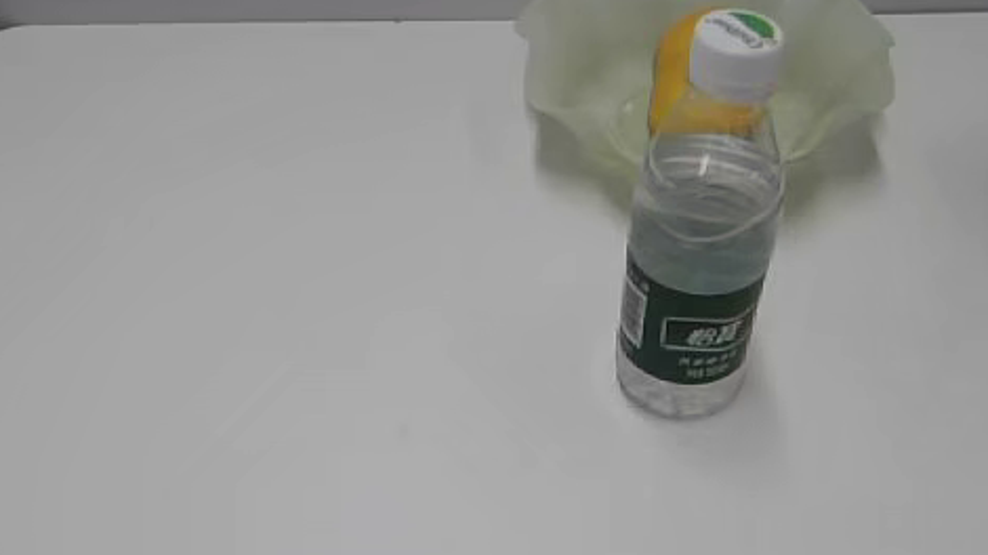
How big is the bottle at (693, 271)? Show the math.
Actual size ≈ 16.9 cm
Opposite edges: (665, 416), (745, 11)
Size in pixels = √((745 - 665)² + (416 - 11)²) = 413 px
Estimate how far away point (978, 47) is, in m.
0.682
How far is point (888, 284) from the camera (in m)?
0.520
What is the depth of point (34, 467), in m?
0.425
